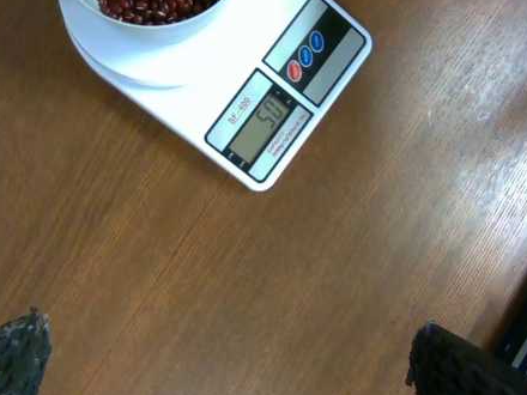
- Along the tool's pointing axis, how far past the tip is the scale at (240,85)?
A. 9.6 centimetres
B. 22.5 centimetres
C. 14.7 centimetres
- B.
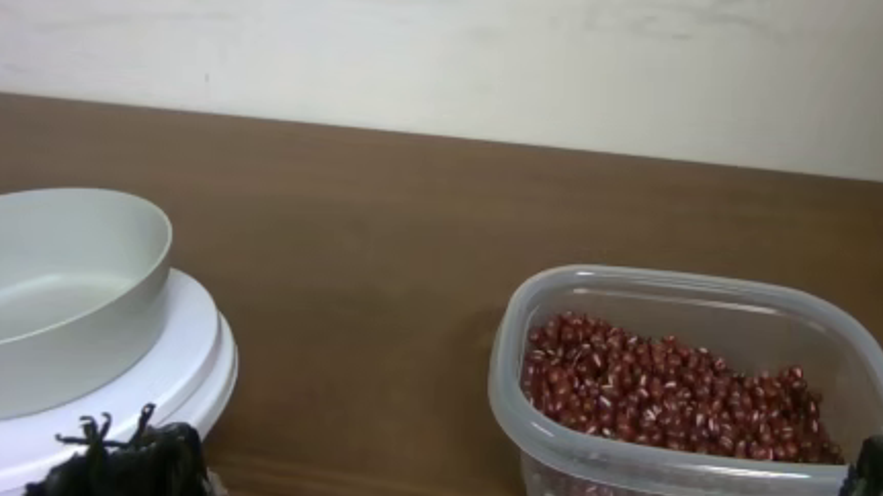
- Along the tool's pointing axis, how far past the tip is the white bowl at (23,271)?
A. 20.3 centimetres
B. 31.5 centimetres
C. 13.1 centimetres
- A.
